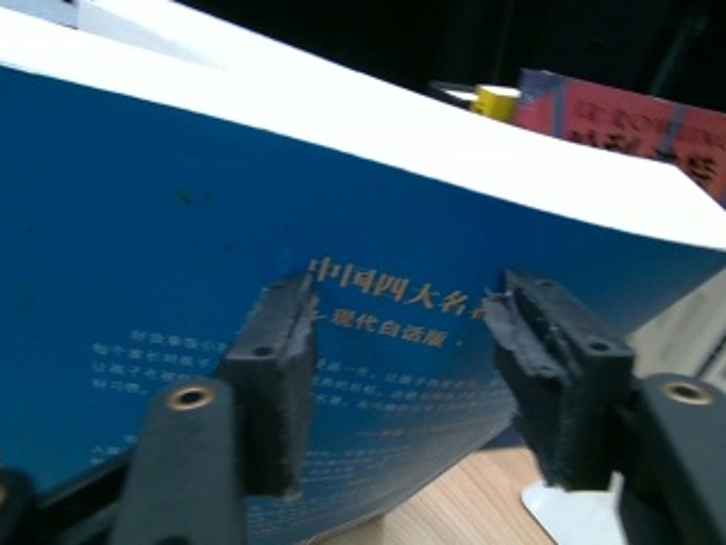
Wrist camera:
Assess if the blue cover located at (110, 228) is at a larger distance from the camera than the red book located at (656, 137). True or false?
False
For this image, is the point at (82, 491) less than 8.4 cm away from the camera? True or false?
True
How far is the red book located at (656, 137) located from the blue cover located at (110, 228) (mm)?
approx 297 mm
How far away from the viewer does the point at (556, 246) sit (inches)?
4.6 in, roughly.
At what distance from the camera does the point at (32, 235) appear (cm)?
The point at (32, 235) sits about 10.3 cm away.
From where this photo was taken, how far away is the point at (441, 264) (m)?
Close to 0.120 m.
